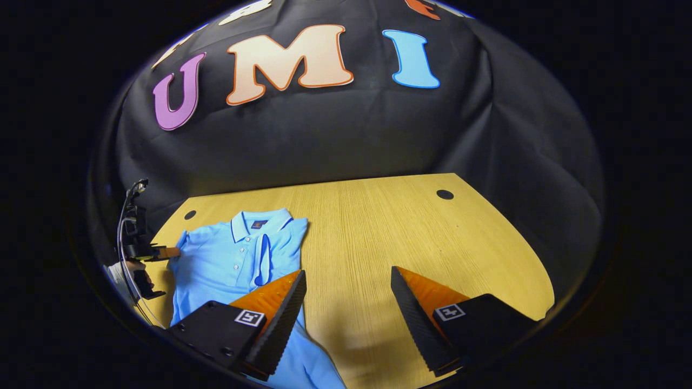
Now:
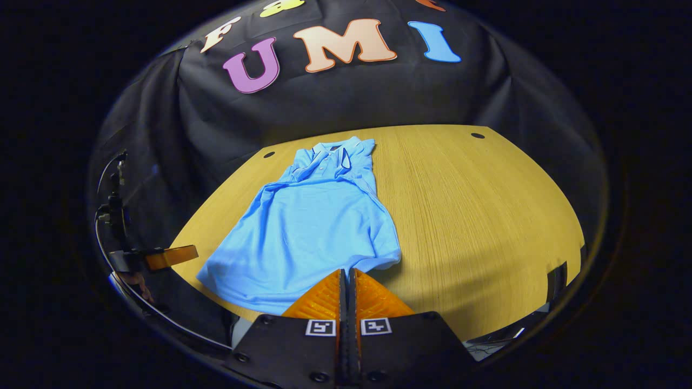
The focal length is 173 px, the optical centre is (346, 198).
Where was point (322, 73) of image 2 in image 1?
[248, 106]
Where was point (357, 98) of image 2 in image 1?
[291, 142]
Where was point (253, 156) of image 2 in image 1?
[176, 212]
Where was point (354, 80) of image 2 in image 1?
[290, 115]
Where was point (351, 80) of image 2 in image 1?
[285, 116]
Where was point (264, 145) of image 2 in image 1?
[190, 195]
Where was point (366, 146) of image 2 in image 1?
[294, 233]
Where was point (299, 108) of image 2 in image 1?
[220, 154]
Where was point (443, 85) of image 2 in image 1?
[410, 123]
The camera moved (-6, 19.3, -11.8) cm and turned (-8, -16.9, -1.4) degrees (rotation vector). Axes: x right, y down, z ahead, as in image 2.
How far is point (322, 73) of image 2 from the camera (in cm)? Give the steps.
In image 1: (248, 106)
Lens distortion: too large to triangulate
Depth ≈ 48.6 cm
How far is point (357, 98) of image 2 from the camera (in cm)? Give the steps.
In image 1: (291, 142)
Lens distortion: too large to triangulate
Depth ≈ 55.7 cm
